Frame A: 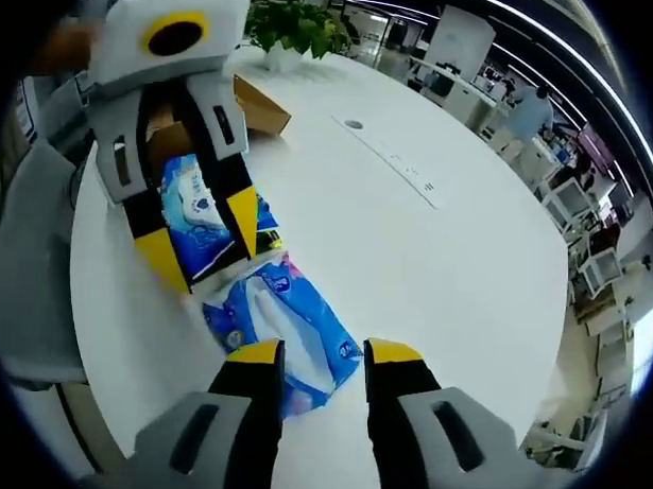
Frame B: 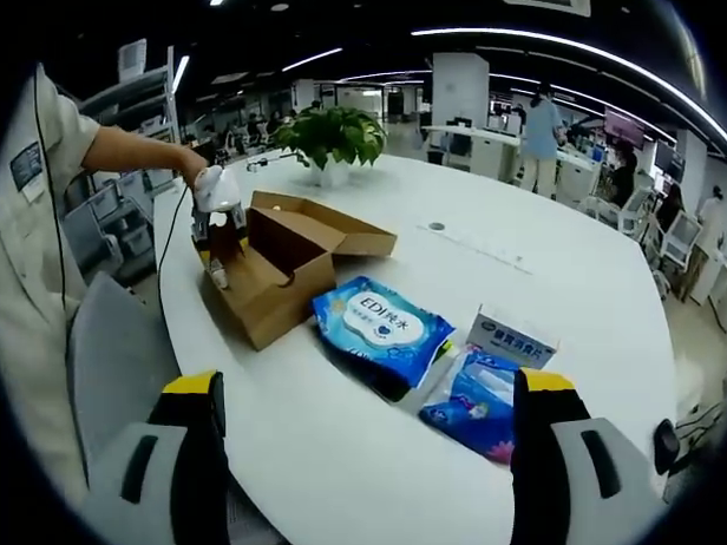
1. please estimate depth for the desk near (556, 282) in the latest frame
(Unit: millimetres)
394 mm.
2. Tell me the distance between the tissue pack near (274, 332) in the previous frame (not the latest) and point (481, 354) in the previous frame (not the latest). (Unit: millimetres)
273 mm.
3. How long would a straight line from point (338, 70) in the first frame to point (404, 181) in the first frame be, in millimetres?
694 mm.
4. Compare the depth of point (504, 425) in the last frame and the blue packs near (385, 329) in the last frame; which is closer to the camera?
Point (504, 425) in the last frame.
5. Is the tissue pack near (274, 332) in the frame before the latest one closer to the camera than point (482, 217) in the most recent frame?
Yes.
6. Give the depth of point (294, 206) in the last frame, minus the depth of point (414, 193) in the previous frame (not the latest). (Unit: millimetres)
247 mm.
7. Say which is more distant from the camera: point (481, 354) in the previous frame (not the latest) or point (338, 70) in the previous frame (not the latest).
Point (338, 70) in the previous frame (not the latest).
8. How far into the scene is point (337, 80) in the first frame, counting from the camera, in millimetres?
617 mm.
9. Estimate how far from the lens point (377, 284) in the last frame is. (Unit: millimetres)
366 mm.
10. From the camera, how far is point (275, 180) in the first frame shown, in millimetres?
304 mm.
